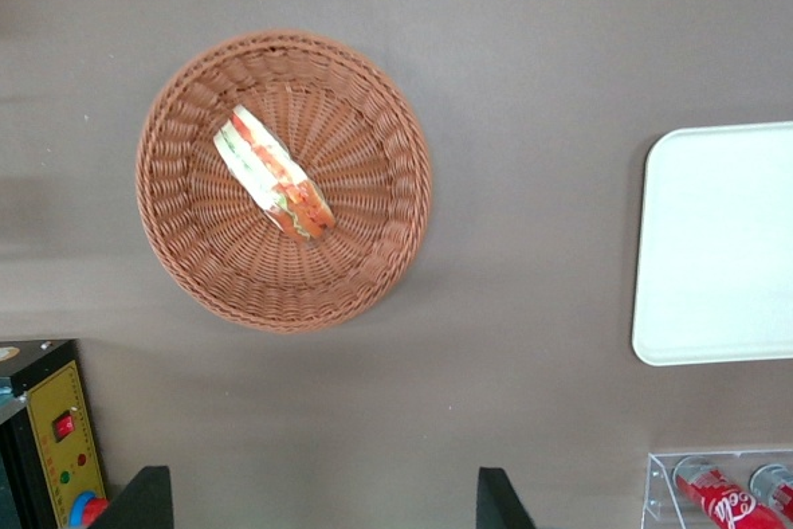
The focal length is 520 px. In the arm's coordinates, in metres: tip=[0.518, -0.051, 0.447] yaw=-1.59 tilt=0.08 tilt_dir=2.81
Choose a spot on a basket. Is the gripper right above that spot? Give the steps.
Basket: at (377, 234)
Where the gripper would land: (363, 264)
Offset right in the picture ≈ 0.016 m
Offset up in the picture ≈ 0.033 m
Picture right, in the arm's axes = (cos(yaw), sin(yaw)) = (cos(-1.59), sin(-1.59)) = (-0.019, -1.000)
Picture up, in the arm's axes = (-sin(yaw), cos(yaw)) = (1.000, -0.019)
Move = offset right * picture right + offset up * picture up = 0.016 * (-0.019, -1.000) + 0.033 * (1.000, -0.019) = (0.033, -0.017) m
Target = tip + move = (0.518, -0.051) + (0.033, -0.017) = (0.551, -0.068) m
Distance to move = sqrt(0.033^2 + (-0.017)^2) = 0.037 m
Lined up (within 0.02 m)? 0.037 >= 0.02, so no
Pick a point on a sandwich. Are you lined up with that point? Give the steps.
Sandwich: at (273, 172)
Where the gripper would land: (363, 264)
Offset right in the picture ≈ -0.085 m
Offset up in the picture ≈ 0.098 m
Picture right, in the arm's axes = (cos(yaw), sin(yaw)) = (cos(-1.59), sin(-1.59)) = (-0.019, -1.000)
Picture up, in the arm's axes = (-sin(yaw), cos(yaw)) = (1.000, -0.019)
Move = offset right * picture right + offset up * picture up = -0.085 * (-0.019, -1.000) + 0.098 * (1.000, -0.019) = (0.100, 0.083) m
Target = tip + move = (0.518, -0.051) + (0.100, 0.083) = (0.618, 0.032) m
Distance to move = sqrt(0.100^2 + 0.083^2) = 0.130 m
Lined up (within 0.02 m)? 0.130 >= 0.02, so no
